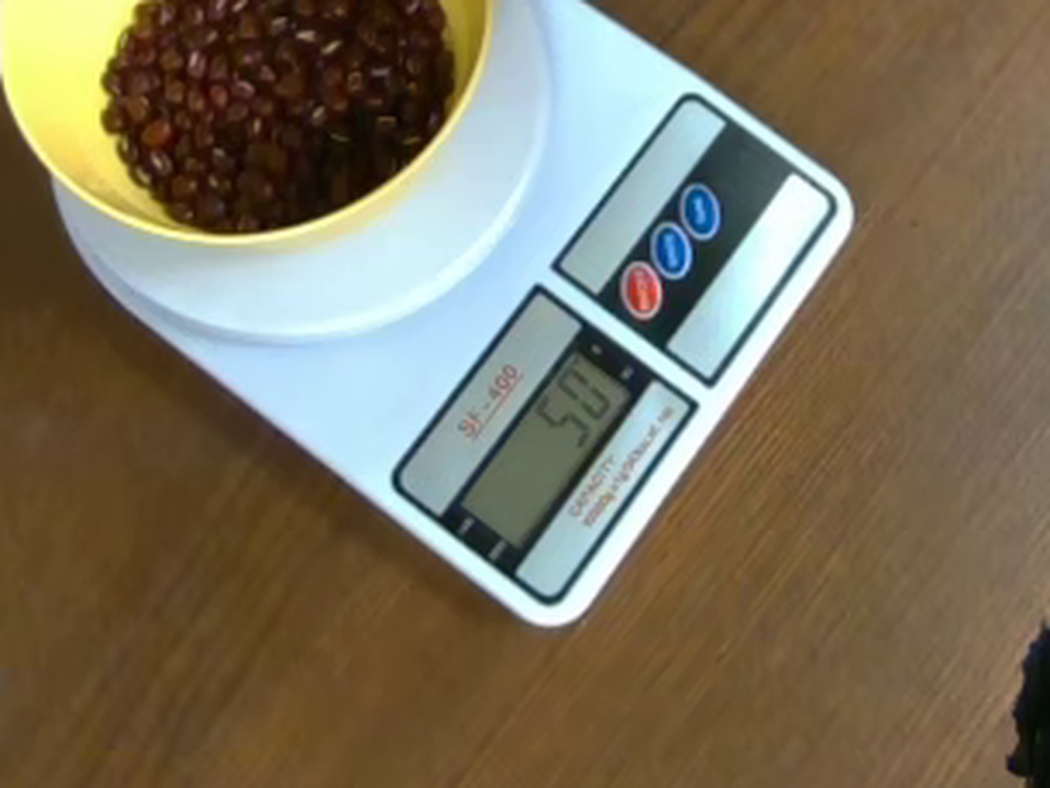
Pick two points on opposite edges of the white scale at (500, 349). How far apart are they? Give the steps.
Actual span ≈ 15.1 cm
Opposite edges: (294, 434), (606, 18)
Apparent span = √((606 - 294)² + (434 - 18)²) = 520 px
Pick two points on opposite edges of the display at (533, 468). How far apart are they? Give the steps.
Actual span ≈ 5.2 cm
Opposite edges: (489, 528), (604, 373)
Apparent span = √((604 - 489)² + (528 - 373)²) = 193 px
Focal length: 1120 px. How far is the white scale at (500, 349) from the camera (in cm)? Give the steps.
Distance = focal length · actual span / apparent span = 1120 · 15.1 / 520 = 32.5 cm
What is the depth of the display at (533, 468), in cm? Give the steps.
Distance = focal length · actual span / apparent span = 1120 · 5.2 / 193 = 30.2 cm
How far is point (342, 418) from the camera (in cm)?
30.2
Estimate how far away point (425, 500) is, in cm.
29.8
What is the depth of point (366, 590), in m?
0.311
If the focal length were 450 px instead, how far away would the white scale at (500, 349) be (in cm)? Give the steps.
Distance = focal length · actual span / apparent span = 450 · 15.1 / 520 = 13.1 cm
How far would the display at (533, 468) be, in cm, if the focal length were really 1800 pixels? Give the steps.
Distance = focal length · actual span / apparent span = 1800 · 5.2 / 193 = 48.5 cm
